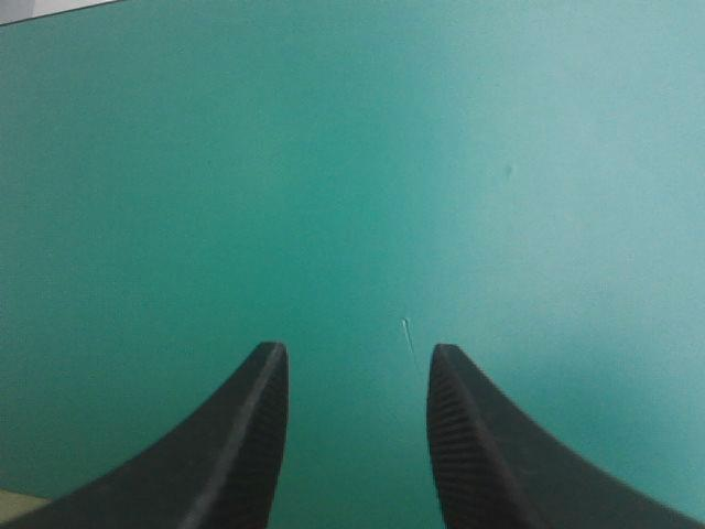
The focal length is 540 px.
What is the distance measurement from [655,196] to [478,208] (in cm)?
7.3

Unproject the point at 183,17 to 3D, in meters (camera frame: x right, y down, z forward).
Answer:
(-0.114, -0.150, 0.371)

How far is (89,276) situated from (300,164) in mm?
161

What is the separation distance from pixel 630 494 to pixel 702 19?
238 millimetres

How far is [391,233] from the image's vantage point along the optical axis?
27.4 centimetres

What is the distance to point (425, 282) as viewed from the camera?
0.26m

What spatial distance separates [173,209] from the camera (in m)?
0.34

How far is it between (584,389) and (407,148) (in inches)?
5.47

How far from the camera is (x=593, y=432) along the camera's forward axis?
21.9 cm

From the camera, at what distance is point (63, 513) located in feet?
0.20

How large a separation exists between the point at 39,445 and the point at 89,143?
0.20m

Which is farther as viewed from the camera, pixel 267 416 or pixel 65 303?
pixel 65 303

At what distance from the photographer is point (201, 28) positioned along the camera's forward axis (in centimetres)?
36.2

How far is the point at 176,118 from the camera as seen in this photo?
0.35m

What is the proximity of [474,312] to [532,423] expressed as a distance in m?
0.16

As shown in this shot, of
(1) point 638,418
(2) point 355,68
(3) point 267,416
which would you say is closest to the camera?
(3) point 267,416

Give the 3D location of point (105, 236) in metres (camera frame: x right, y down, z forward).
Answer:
(-0.160, -0.002, 0.356)

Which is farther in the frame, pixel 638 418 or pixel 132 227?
pixel 132 227

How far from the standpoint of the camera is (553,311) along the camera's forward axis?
0.23m

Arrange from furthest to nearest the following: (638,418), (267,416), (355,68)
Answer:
1. (355,68)
2. (638,418)
3. (267,416)

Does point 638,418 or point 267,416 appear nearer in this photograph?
point 267,416

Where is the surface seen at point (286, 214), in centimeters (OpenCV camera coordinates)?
(-3.6, -1.4, 30.2)

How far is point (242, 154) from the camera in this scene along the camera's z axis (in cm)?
32.4
